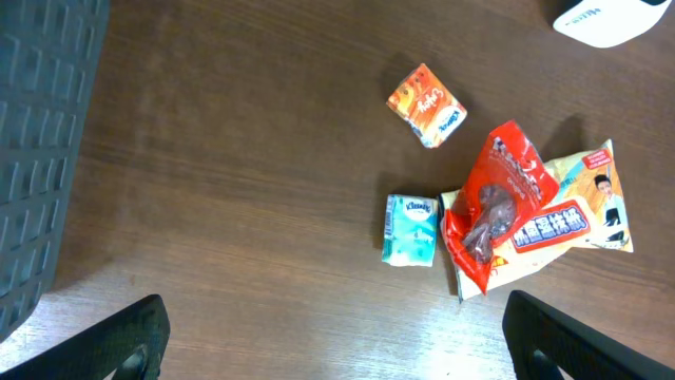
(1) So how far away from us is the point at x=294, y=291 in this picture in cm?
Solution: ~38.1 centimetres.
(2) Estimate the camera's range to the point at x=195, y=49. Report lengths in cm.
Solution: ~33.7 centimetres.
(3) Determine whether the point at x=370, y=188 is located at a distance greater than 53 centimetres from the camera. True or false?
Solution: False.
(4) What's the camera depth reading for the point at x=519, y=344 in cm?
Solution: ~8.8 centimetres.
(5) How far off is the point at x=633, y=51 from whoever took this picture in cm?
Solution: ~43.5 centimetres.
(6) Find the distance between the point at x=593, y=169 and the camera. Report lengths in cm.
Solution: ~39.3 centimetres.
(7) Estimate depth: the point at x=65, y=310. Report lengths in cm.
Solution: ~33.7 centimetres.
